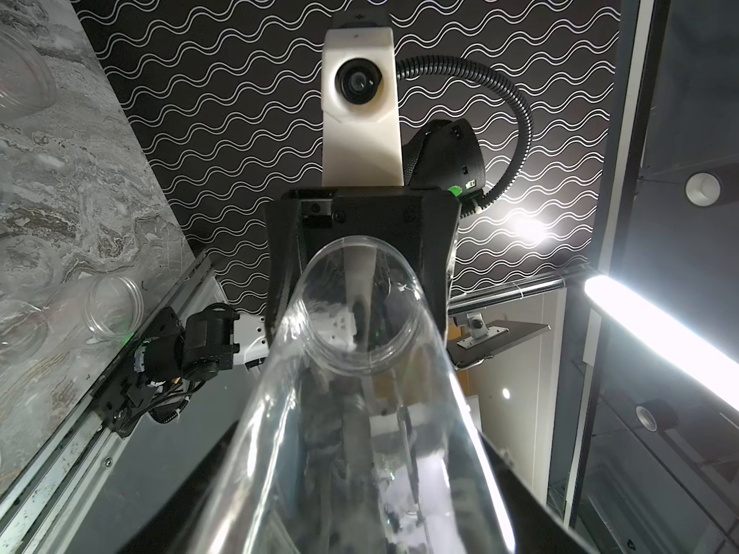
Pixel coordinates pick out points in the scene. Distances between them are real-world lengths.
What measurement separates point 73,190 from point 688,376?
967 mm

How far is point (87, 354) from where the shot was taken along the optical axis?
0.382 meters

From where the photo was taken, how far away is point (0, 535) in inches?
10.75

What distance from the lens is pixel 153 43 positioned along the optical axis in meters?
0.520

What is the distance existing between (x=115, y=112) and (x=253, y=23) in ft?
0.930

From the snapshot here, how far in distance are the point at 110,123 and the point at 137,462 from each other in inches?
19.73

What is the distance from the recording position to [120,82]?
53.9 cm

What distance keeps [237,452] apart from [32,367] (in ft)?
1.373

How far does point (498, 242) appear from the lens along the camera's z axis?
752mm

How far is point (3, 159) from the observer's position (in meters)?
0.319

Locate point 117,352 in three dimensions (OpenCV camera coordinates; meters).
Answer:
(-0.360, 0.100, 0.428)

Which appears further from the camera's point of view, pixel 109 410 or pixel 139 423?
pixel 139 423

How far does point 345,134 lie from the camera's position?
16.0cm

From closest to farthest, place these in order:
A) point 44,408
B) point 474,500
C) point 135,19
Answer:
point 474,500 → point 44,408 → point 135,19

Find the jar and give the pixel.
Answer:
(349,407)

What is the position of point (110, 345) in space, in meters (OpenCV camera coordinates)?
(-0.362, 0.089, 0.419)

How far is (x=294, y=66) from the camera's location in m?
0.560

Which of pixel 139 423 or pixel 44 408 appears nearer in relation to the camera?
pixel 44 408
